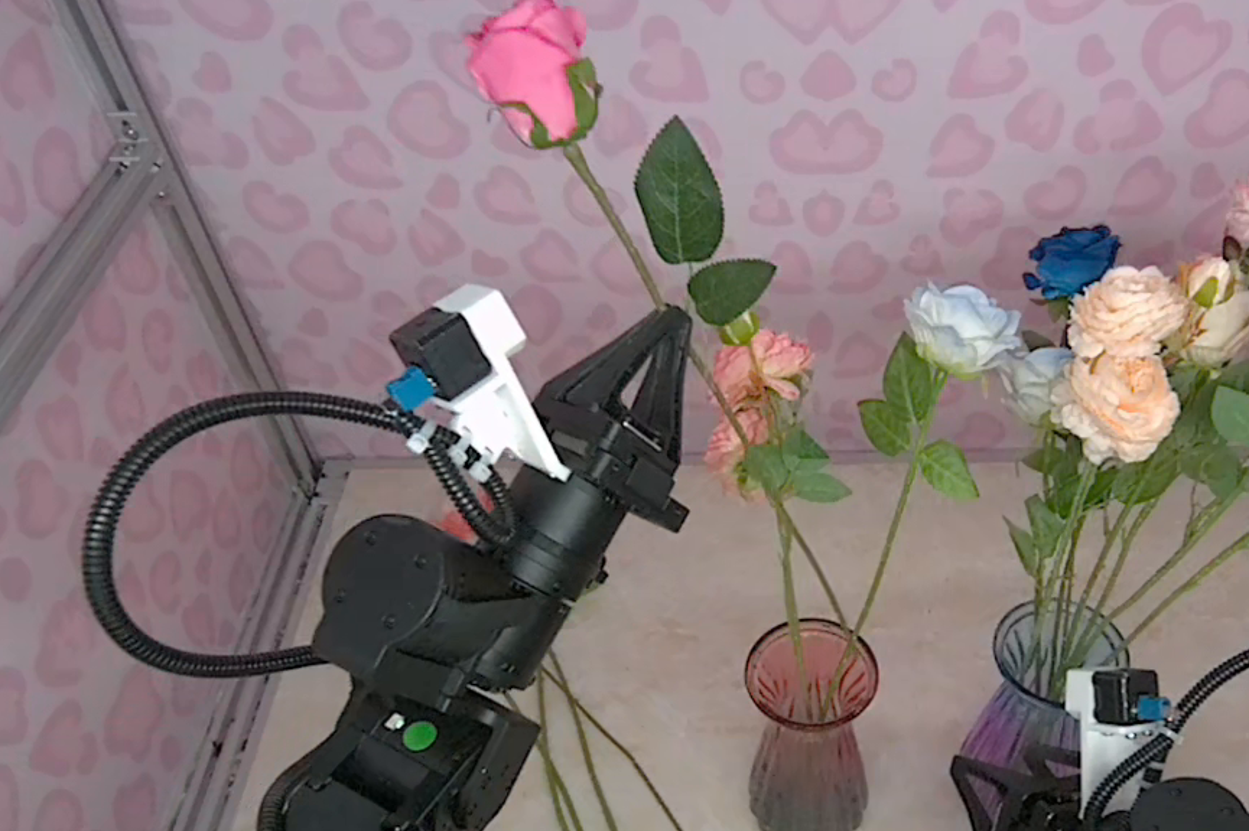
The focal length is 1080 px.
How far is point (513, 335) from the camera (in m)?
0.474
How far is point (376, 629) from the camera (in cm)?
43.6
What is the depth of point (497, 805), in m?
0.518
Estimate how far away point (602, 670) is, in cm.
105.5
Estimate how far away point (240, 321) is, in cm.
109.3
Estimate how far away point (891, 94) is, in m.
0.952
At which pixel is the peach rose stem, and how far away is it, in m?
(1118, 404), 0.666 m
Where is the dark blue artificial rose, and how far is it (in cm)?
(1063, 263), 76.1 cm
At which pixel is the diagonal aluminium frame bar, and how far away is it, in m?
(113, 199), 0.886 m
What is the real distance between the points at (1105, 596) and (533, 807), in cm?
52.0
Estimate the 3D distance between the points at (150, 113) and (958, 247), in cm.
73.5
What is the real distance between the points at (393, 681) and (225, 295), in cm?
79.3
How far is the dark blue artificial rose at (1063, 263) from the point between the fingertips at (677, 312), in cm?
34.2
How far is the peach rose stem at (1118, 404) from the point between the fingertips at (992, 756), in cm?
25.3
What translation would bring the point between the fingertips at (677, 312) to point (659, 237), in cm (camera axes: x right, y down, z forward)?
-0.6, -2.8, -3.3
